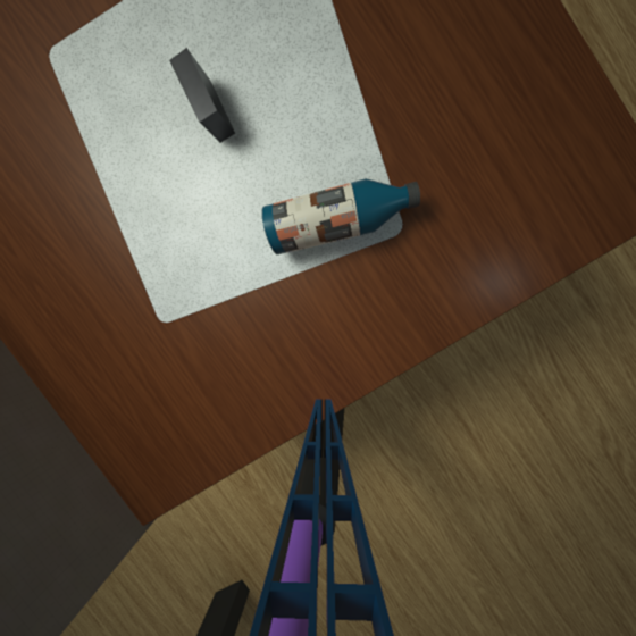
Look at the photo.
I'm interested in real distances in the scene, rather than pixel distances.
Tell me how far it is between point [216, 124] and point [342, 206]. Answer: ~211 mm
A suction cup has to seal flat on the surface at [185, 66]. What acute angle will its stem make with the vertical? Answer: ~0 degrees
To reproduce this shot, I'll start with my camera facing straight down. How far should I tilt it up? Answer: ~11 degrees
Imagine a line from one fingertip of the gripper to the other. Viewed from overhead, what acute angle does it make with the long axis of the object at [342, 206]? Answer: ~12 degrees
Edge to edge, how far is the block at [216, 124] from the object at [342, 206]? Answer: ~125 mm
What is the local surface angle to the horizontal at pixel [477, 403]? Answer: ~0 degrees
